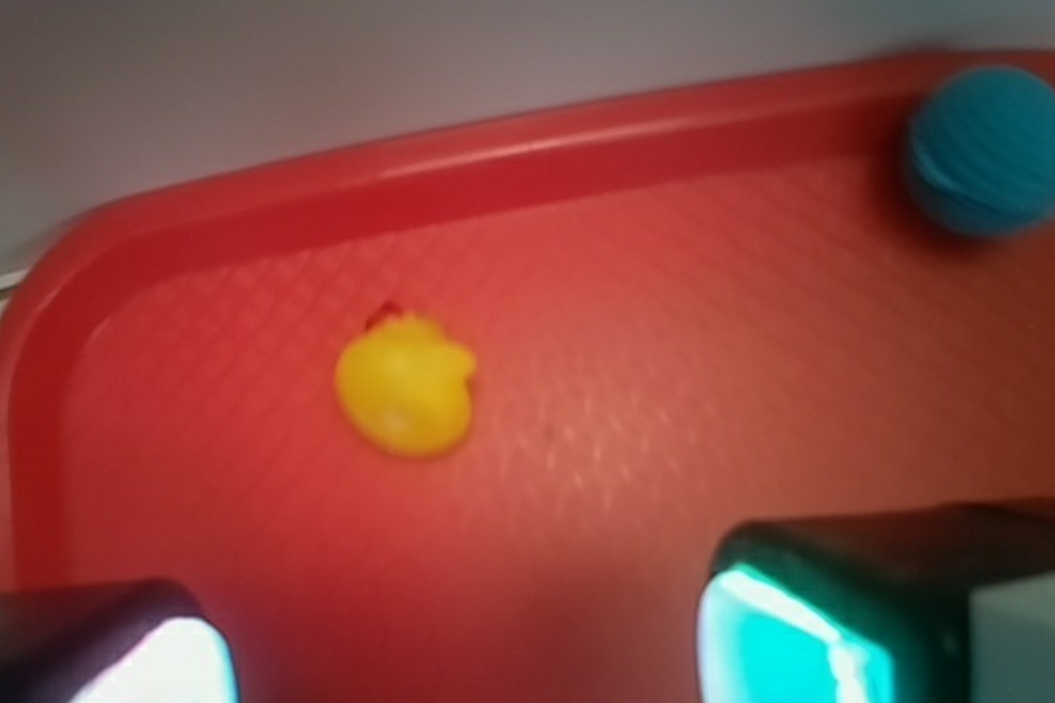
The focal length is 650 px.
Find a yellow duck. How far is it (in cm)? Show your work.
Pixel: (400, 378)
Edges: (360, 337), (461, 438)
Size in the image = sqrt((461 - 360)^2 + (438 - 337)^2) = 143 px
True size ≈ 3.3 cm
Distance = focal length * true size / size in the image = 650 * 3.3 / 143 = 15.0 cm
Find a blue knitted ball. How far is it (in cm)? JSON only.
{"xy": [997, 143], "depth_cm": 13.4}
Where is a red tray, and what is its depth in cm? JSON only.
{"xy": [695, 284], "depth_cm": 16.3}
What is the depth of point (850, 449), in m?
0.15
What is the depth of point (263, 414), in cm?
16.4
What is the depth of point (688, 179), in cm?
16.7
